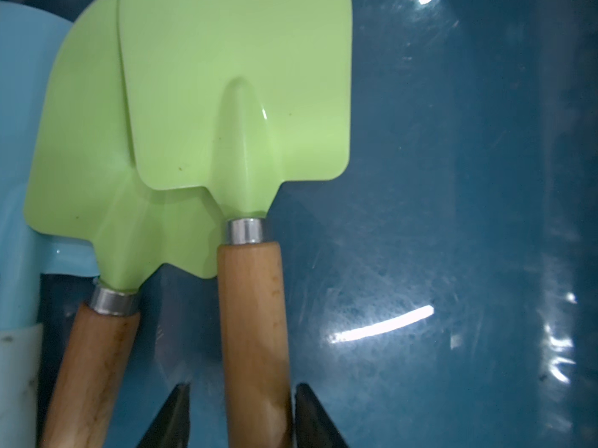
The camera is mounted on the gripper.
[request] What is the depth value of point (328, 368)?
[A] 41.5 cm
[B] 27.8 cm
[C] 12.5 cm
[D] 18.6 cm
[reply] C
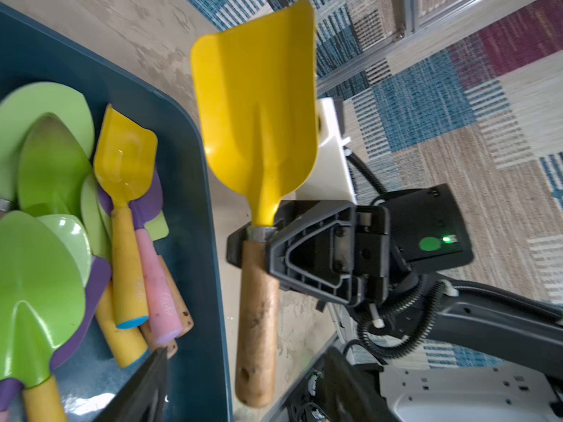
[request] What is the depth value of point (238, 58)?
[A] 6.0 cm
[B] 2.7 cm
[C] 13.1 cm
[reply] C
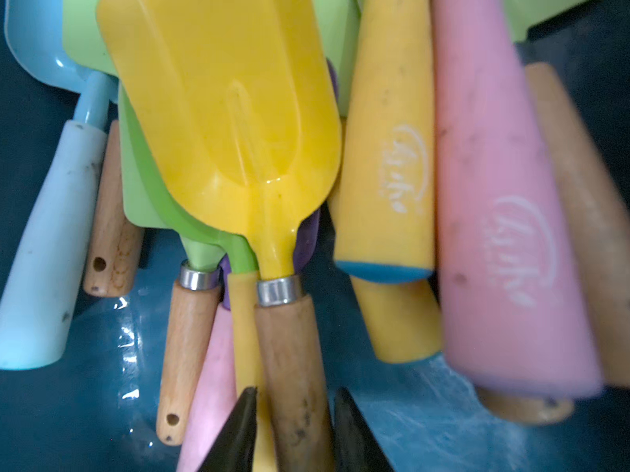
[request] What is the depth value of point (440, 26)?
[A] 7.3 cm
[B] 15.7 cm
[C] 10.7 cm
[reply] A
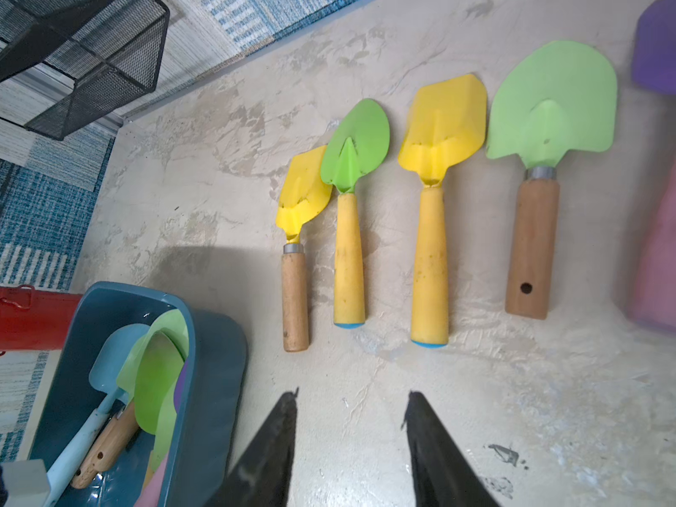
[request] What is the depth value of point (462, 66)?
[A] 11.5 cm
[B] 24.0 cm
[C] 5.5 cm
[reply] B
